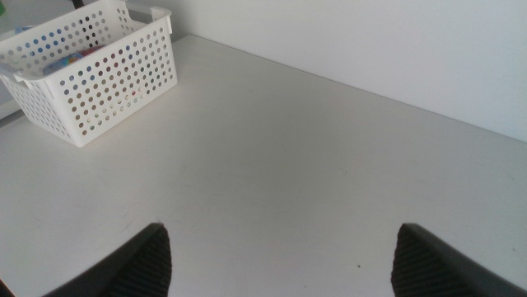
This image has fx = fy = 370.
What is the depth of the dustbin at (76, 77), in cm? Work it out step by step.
Actual size ≈ 27.9 cm
Opposite edges: (15, 99), (172, 44)
Size in the image = √((172 - 15)² + (99 - 44)²) = 166 px
Depth = focal length × actual size / size in the image = 370 × 27.9 / 166 = 62.2 cm
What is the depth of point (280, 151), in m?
0.589
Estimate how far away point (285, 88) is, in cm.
73.2
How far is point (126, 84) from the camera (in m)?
0.643
